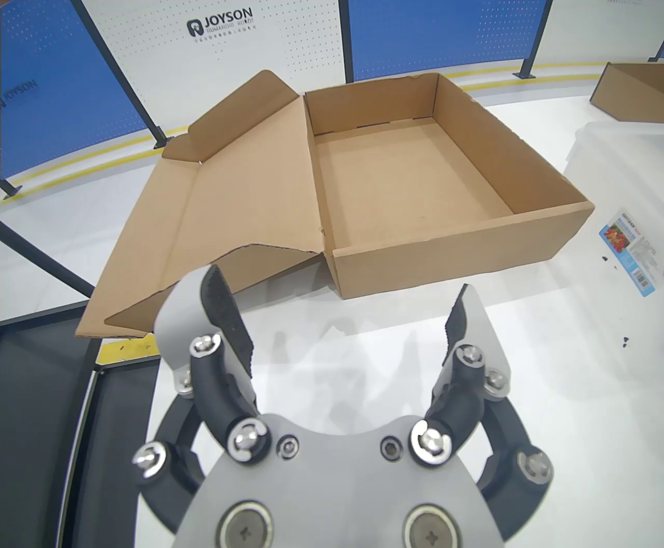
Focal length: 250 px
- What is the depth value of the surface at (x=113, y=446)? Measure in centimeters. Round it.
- 48 cm
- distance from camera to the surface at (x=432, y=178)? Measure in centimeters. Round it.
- 32 cm
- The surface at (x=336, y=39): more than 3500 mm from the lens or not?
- no
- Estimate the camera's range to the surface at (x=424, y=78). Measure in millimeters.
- 356 mm
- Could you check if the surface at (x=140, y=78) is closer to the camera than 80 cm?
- no
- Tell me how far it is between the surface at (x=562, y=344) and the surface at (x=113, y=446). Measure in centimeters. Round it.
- 76 cm
